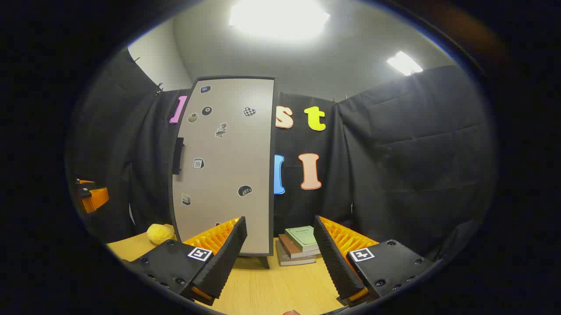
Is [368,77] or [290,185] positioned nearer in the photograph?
[290,185]

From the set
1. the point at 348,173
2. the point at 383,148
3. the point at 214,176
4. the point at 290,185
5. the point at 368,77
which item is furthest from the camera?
the point at 368,77

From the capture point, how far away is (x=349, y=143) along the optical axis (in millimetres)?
909

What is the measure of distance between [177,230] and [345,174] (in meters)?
1.04

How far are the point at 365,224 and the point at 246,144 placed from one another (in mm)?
807

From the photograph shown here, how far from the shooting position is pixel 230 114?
18.26 inches

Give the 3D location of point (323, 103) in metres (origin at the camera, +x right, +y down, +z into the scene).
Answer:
(0.403, -0.629, 1.199)

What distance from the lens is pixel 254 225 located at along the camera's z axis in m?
0.42

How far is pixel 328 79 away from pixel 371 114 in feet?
6.32

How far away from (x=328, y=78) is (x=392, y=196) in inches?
96.40

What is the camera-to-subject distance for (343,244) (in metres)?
0.08

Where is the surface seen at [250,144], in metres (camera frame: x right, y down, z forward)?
(-0.105, -0.063, 0.458)

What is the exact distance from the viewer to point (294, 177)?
3.694ft

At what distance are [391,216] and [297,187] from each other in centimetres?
75.9

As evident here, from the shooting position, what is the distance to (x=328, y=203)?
0.91 metres

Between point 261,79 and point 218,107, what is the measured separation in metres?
0.23

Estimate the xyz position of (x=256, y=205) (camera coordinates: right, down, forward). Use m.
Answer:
(-0.083, 0.167, 0.433)

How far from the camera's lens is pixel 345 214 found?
83.4cm

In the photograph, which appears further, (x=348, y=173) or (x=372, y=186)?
(x=348, y=173)

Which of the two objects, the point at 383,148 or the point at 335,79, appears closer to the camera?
the point at 383,148

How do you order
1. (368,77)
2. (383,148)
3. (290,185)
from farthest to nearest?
(368,77) → (290,185) → (383,148)

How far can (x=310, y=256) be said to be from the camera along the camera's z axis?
1.647ft

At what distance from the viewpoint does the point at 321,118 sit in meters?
1.17
